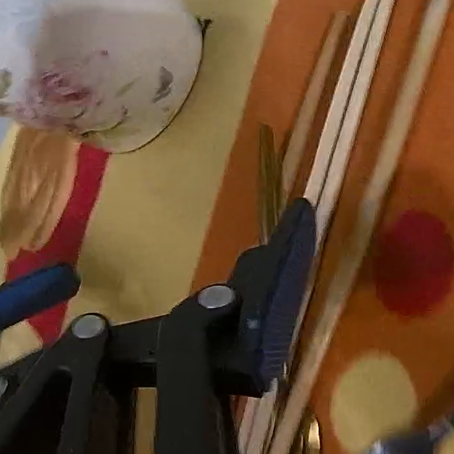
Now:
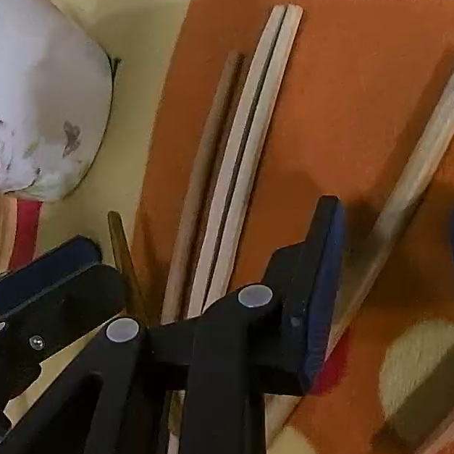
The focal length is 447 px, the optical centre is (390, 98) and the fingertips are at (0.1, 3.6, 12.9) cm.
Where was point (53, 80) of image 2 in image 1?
[155, 22]
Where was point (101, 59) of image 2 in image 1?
[191, 17]
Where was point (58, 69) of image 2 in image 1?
[160, 13]
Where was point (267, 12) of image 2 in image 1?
out of view
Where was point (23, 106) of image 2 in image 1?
[126, 42]
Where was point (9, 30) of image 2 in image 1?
out of view
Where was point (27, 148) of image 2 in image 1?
[123, 85]
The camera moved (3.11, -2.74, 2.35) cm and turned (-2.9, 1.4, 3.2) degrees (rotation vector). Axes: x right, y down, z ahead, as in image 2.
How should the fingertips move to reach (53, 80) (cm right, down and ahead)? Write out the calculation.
Match in image 1: (155, 22)
Lens distortion: too large to triangulate
Depth ≈ 14.7 cm
Right of the camera ≈ -14.0 cm
Down from the camera ≈ -0.8 cm
Offset = (right, down, depth) - fingertips = (-14.0, -0.8, 14.7) - (0.1, 3.6, 12.9) = (-14.1, -4.4, 1.8) cm
Between the fingers? no
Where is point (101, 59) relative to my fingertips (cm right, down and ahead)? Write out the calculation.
Match in image 1: (191, 17)
Lens distortion: too large to triangulate
Depth ≈ 18.8 cm
Right of the camera ≈ -14.4 cm
Down from the camera ≈ -1.9 cm
Offset = (right, down, depth) - fingertips = (-14.4, -1.9, 18.8) - (0.1, 3.6, 12.9) = (-14.5, -5.5, 5.9) cm
Between the fingers? no
